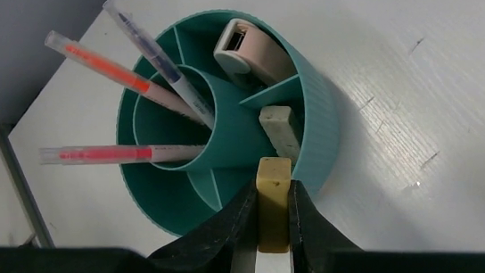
<question>my fingertips and the round teal container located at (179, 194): how far apart? In mm, please.</question>
<answer>152 mm</answer>
<question>Fingertip proximity: the tan eraser located at (275, 169) or the pen located at (57, 42)?</question>
<answer>the tan eraser</answer>
